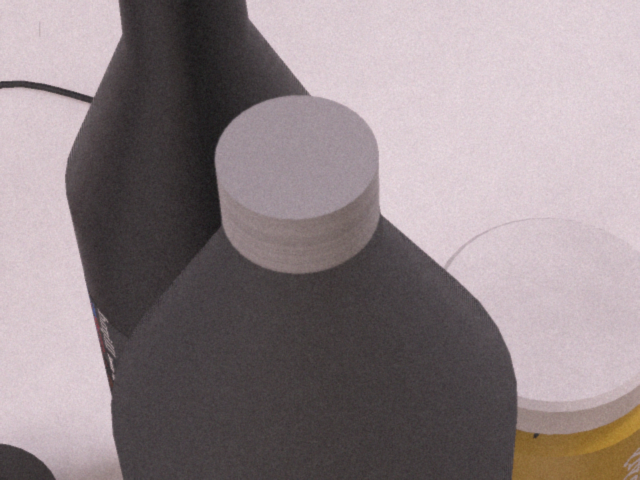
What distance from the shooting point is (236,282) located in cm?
35.0

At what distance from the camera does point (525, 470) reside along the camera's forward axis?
507mm

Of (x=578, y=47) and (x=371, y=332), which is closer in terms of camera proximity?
(x=371, y=332)

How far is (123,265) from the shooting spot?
18.97 inches

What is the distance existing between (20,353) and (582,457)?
265 mm

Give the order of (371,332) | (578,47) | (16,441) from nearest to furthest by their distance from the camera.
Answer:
(371,332) < (16,441) < (578,47)

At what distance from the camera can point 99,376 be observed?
2.245 feet

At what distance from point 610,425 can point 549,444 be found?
0.69 inches

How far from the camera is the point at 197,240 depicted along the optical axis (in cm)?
47.1

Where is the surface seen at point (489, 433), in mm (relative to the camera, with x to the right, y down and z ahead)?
(35, 40, 381)

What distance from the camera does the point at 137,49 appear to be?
0.448 meters

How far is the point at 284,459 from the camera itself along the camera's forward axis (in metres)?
0.360

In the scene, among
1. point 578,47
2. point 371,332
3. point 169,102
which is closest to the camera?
point 371,332

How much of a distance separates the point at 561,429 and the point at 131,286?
4.78 inches

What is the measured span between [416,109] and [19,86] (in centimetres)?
16.8

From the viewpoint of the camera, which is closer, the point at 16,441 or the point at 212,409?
the point at 212,409

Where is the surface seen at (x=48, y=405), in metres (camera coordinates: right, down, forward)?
(-0.100, 0.061, 0.677)

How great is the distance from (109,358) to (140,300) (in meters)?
0.051

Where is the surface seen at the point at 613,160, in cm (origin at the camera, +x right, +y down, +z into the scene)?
(11.8, -3.2, 74.0)

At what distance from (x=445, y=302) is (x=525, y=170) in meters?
0.371

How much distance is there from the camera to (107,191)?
47.5 centimetres

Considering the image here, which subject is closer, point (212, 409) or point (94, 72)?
point (212, 409)

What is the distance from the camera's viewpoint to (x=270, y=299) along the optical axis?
34.6 cm
